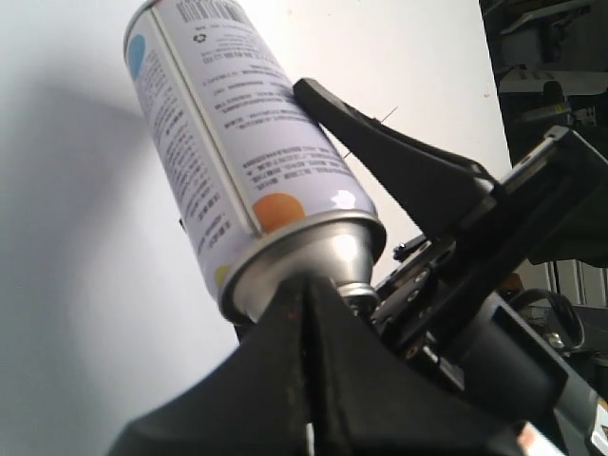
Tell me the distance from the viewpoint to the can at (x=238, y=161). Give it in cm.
around 13.5 cm
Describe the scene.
A black gripper is at a can with a white printed label and a bare metal end, tilted over a pale surface. The label has dark text and a few coloured dots. A dark, cluttered area is visible at the right side.
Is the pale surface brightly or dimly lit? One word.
Brightly
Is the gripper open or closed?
The gripper is partly open, with its fingers around the can.
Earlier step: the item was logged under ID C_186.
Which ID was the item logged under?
C_186
